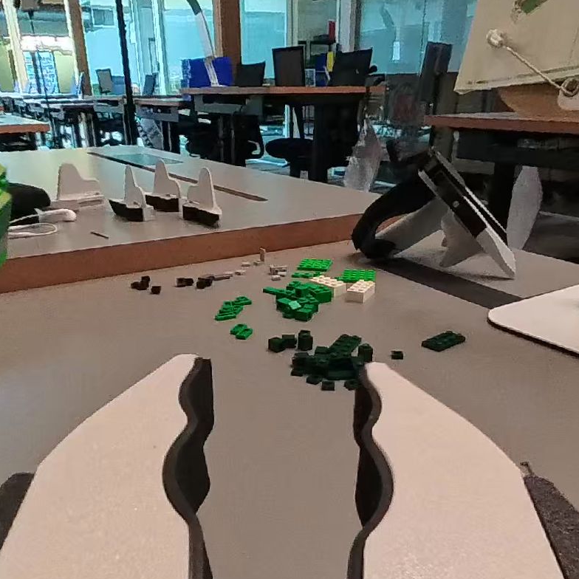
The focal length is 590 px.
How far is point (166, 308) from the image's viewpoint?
523 millimetres

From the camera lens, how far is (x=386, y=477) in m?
0.088

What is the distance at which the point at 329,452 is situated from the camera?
0.301 meters

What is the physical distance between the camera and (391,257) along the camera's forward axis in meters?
0.683

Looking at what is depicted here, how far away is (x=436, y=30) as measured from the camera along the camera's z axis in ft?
17.989

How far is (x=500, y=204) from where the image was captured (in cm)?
253.9

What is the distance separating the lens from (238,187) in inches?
39.32

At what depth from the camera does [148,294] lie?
1.853ft
